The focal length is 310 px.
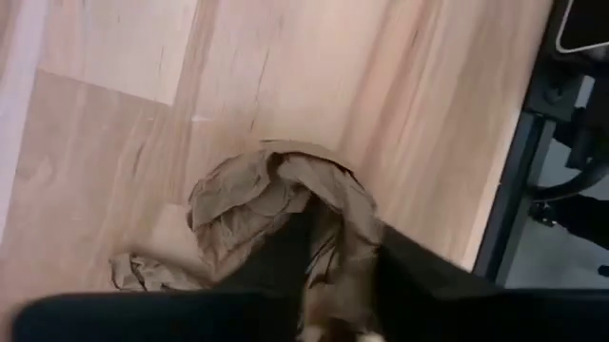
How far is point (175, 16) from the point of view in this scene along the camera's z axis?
0.351 feet

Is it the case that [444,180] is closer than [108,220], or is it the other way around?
[108,220]

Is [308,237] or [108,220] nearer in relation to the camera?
[308,237]

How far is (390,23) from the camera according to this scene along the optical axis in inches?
4.82

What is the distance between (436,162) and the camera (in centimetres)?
13.4

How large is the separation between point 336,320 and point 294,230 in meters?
0.03

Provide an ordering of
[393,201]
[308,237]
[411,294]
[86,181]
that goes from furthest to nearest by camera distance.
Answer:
[393,201]
[86,181]
[308,237]
[411,294]

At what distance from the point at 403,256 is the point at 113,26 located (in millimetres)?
117

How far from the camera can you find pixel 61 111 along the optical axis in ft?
0.34

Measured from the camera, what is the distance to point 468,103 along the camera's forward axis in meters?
0.13

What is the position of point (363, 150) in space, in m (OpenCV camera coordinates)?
(0.023, -0.009, 0.126)

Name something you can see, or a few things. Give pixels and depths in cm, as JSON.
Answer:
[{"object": "crumpled brown paper scrap", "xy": [257, 194], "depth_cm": 10.0}]

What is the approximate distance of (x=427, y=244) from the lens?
137mm

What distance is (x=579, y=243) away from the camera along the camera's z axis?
15.1 centimetres

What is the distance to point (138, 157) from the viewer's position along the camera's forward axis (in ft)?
0.36

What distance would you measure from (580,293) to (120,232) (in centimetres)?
12.6

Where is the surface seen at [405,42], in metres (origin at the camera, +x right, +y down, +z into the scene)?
(0.040, -0.053, 0.124)

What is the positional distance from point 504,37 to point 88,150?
17.3 cm
